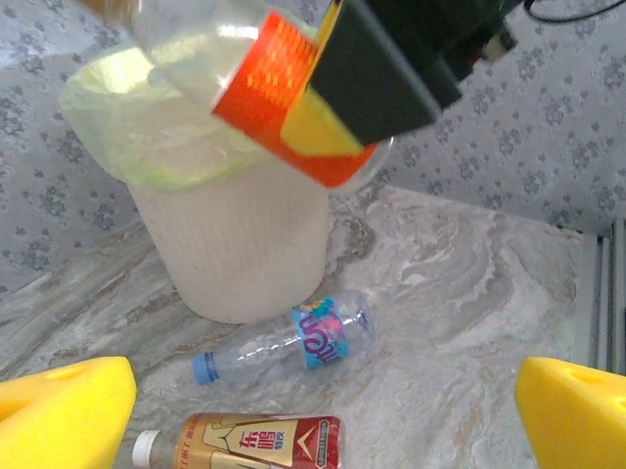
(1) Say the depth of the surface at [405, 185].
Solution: Approx. 32.7 inches
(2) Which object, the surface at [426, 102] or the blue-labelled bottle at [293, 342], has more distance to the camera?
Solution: The blue-labelled bottle at [293, 342]
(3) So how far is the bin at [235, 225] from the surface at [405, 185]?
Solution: Approx. 20.9 inches
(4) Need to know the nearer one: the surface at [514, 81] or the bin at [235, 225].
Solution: The bin at [235, 225]
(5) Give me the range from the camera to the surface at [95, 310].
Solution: Approx. 20.6 inches
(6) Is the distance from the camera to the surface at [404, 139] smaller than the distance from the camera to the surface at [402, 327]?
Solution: No
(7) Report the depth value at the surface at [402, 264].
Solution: Approx. 22.5 inches
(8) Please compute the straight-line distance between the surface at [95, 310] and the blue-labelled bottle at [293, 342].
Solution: Approx. 11.8 inches
